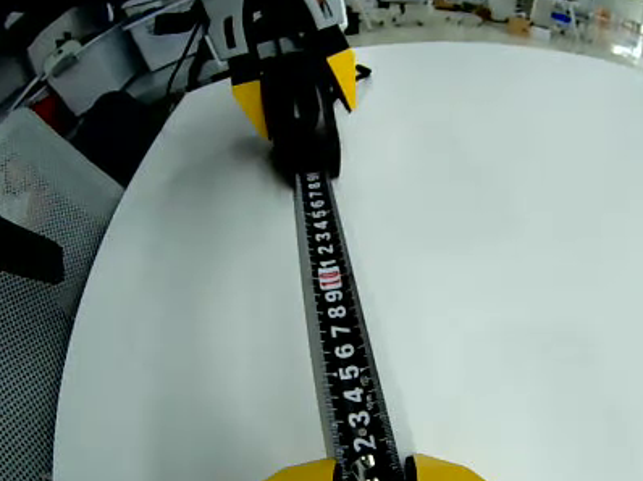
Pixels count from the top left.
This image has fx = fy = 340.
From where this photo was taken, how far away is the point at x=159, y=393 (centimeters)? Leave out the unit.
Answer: 15.6
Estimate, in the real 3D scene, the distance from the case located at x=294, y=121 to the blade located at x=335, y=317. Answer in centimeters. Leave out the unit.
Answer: 14.1
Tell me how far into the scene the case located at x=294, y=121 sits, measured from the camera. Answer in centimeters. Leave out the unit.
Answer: 22.8
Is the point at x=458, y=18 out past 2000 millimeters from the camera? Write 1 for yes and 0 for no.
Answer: 1
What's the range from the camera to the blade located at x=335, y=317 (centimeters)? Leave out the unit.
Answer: 15.4
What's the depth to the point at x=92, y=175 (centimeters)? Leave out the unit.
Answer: 30.7
